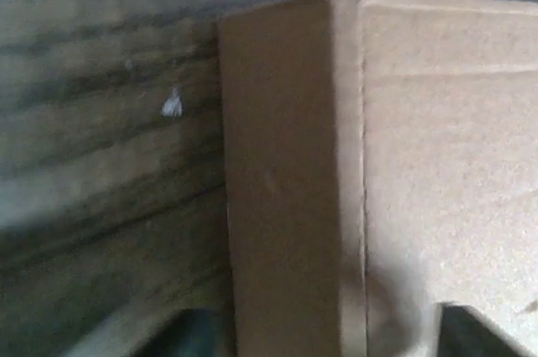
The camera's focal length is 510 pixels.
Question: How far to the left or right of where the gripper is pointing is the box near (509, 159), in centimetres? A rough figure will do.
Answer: Something like 4 cm right.

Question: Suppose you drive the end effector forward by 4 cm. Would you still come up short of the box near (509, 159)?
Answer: no

